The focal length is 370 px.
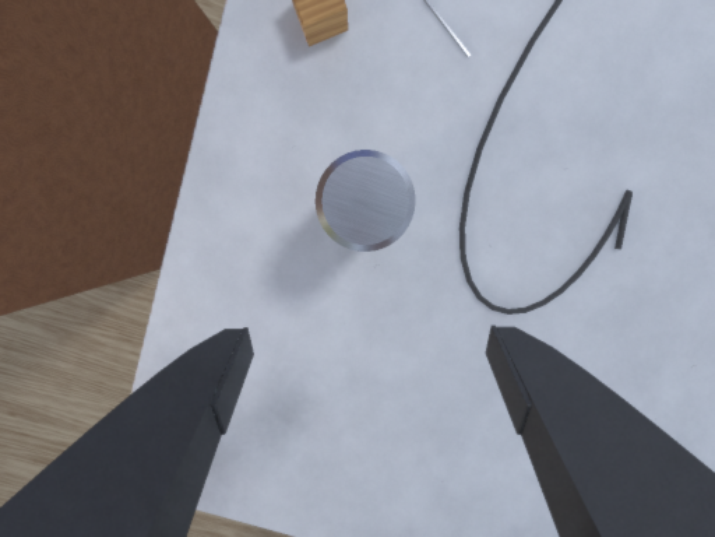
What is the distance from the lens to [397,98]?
1.012 ft

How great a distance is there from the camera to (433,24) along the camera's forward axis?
0.30 metres

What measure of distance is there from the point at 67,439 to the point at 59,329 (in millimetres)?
391

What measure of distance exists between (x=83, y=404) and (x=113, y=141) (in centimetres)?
96.8

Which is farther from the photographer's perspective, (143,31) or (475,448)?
(143,31)

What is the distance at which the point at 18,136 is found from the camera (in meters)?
0.54

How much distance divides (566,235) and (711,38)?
19.4cm

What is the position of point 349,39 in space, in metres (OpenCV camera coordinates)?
(-0.006, -0.188, 0.301)

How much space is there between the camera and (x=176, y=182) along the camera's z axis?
103.8cm

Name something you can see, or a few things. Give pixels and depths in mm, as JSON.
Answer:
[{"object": "can", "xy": [365, 200], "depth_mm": 189}, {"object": "block", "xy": [321, 18], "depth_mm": 268}]

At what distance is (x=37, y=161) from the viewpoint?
58.3cm

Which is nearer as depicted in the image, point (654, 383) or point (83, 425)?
point (654, 383)

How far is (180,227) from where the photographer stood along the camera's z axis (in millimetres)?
323

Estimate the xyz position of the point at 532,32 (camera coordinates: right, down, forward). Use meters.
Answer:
(0.144, -0.194, 0.301)

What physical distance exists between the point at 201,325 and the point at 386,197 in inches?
9.21

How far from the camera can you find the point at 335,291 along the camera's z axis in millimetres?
333

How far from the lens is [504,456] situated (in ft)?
1.18

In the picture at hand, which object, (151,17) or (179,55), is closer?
(151,17)
